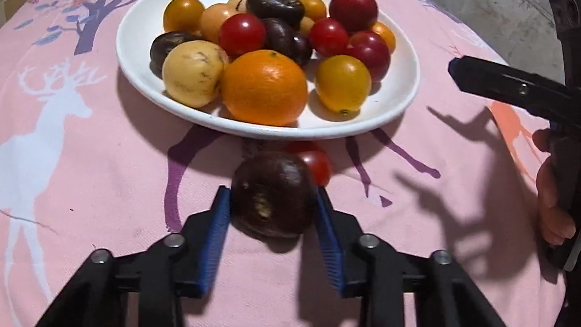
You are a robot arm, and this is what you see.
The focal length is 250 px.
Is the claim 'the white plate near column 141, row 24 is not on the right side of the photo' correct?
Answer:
Yes
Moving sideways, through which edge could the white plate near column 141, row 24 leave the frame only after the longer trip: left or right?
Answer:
Right
